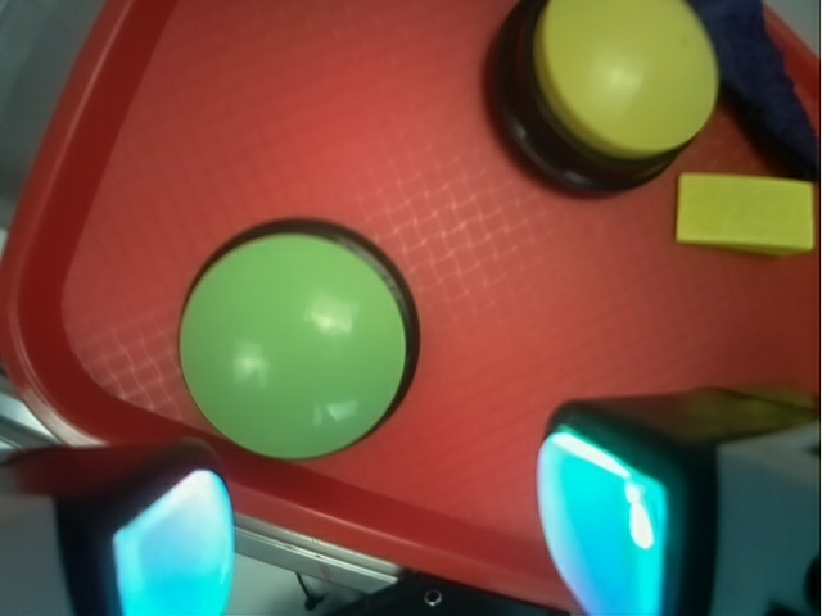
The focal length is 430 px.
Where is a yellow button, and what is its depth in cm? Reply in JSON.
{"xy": [626, 69], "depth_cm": 13.2}
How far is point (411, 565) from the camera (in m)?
0.16
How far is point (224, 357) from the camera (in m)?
0.12
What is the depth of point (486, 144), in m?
0.16
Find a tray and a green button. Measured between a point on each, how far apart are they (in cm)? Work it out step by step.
Tray: pixel (212, 121), depth ≈ 15.3 cm
Green button: pixel (296, 345), depth ≈ 12.5 cm
Offset across the image ≈ 8.9 cm
Depth offset = 15.3 - 12.5 = 2.8 cm
Distance = √(offset across the image² + depth offset²) = √(8.9² + 2.8²) = 9.3 cm
